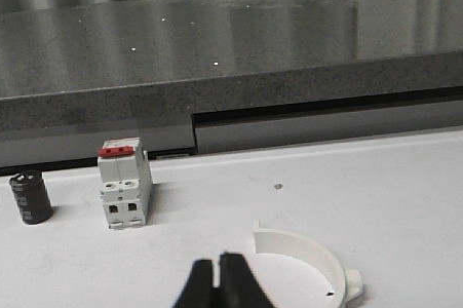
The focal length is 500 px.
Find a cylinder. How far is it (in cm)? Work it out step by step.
Position in the image: (29, 190)
Edges: (23, 171), (40, 222)
Size in pixels = sqrt((40 - 23)^2 + (222 - 171)^2) = 54 px
Real size ≈ 5.2 cm
Depth = focal length * real size / size in pixels = 500 * 5.2 / 54 = 48.1 cm
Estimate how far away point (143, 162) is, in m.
0.50
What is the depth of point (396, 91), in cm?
55.2
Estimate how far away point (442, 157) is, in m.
0.53
